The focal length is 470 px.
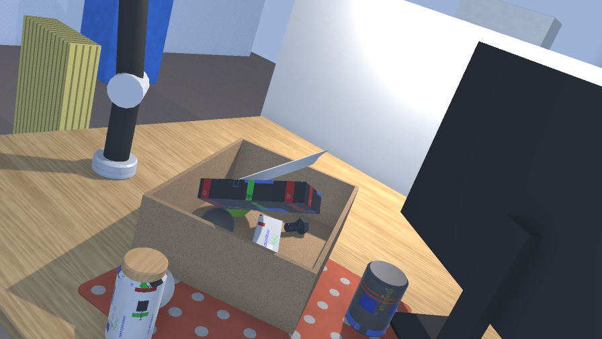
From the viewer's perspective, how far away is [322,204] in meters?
1.087

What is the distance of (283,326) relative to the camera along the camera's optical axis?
2.416ft

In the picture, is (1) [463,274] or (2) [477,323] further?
(1) [463,274]

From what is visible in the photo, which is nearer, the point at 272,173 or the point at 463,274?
the point at 463,274

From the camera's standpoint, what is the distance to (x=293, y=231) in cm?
100.2

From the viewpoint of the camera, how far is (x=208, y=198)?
0.798 metres

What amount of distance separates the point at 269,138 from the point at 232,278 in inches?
32.79

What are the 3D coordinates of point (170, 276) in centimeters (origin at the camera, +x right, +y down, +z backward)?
(-19.0, 15.6, -67.9)

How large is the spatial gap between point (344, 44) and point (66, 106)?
1212 millimetres

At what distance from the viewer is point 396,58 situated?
4.588 ft

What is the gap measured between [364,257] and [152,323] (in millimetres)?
533

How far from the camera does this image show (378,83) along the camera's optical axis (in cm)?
144.3

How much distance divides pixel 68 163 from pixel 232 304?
504 mm

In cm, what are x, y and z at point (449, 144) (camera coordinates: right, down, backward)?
(28.6, -4.7, -90.2)

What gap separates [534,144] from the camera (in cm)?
71.2

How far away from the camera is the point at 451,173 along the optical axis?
87.9 cm

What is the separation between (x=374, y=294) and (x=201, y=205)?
0.427 meters

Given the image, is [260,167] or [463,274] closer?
[463,274]

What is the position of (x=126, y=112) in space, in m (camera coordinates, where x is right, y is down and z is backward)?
(-0.354, -0.115, -0.948)

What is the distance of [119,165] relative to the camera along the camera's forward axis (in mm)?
979

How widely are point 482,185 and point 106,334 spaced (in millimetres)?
623

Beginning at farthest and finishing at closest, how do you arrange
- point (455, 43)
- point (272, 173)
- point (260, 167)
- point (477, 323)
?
point (455, 43) > point (260, 167) > point (272, 173) > point (477, 323)

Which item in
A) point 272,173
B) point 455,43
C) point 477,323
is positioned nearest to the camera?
point 477,323
